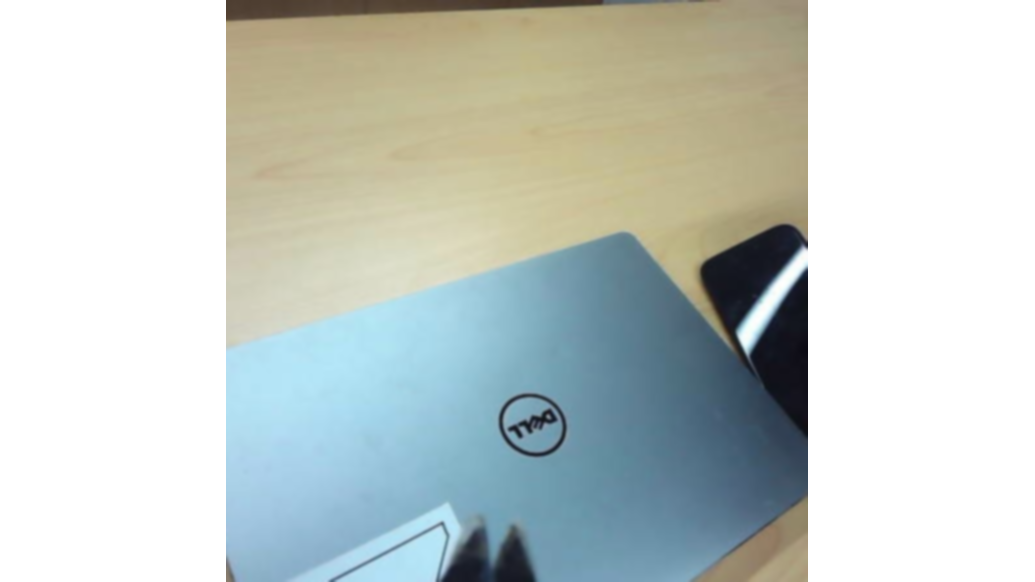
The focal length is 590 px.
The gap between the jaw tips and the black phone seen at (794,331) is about 39.3 centimeters.
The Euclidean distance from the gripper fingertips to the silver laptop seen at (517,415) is 24.9 centimeters.
